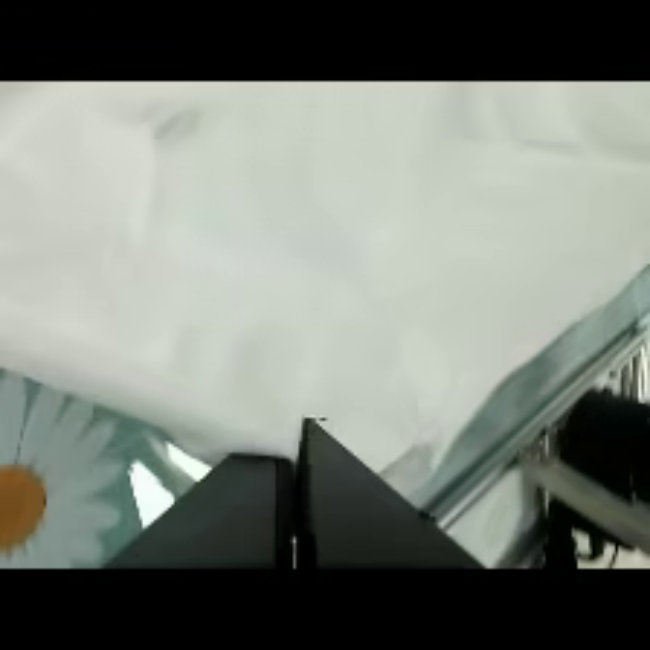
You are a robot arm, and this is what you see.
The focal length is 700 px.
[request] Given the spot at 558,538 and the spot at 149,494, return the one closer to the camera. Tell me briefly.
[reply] Should be the spot at 149,494.
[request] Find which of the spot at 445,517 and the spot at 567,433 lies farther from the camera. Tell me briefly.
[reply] The spot at 567,433 is further.
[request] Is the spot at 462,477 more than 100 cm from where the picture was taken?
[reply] no
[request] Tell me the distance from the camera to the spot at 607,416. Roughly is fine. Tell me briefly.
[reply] Maybe 67 cm.
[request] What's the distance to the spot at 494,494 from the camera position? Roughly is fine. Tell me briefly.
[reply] Its depth is about 63 cm.
